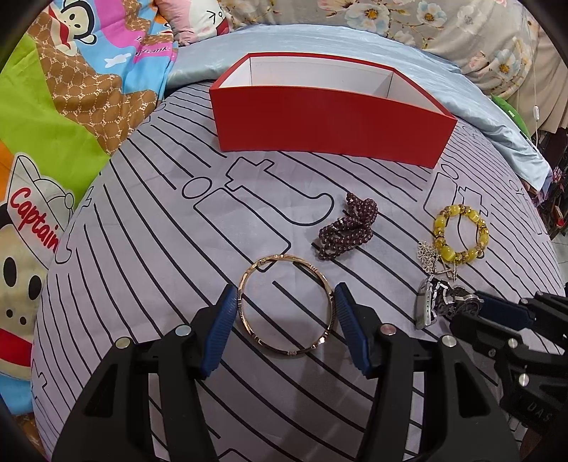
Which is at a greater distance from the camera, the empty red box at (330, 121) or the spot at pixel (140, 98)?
The spot at pixel (140, 98)
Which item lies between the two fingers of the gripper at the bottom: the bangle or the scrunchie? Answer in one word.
Bangle
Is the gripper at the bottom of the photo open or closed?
The gripper is open.
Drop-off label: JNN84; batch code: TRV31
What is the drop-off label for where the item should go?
JNN84
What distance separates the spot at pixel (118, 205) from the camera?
0.157 metres
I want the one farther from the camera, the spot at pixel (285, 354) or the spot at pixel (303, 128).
The spot at pixel (303, 128)
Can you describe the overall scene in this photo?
A striped grey surface holds a red box with a white inside, a gold-coloured bangle, a dark spotted scrunchie and a yellow beaded bracelet. Black gripper fingers reach in from the bottom, and another black gripper at the right is near a dark, shiny object. Colourful printed fabric and a light blue cloth lie around the edges.
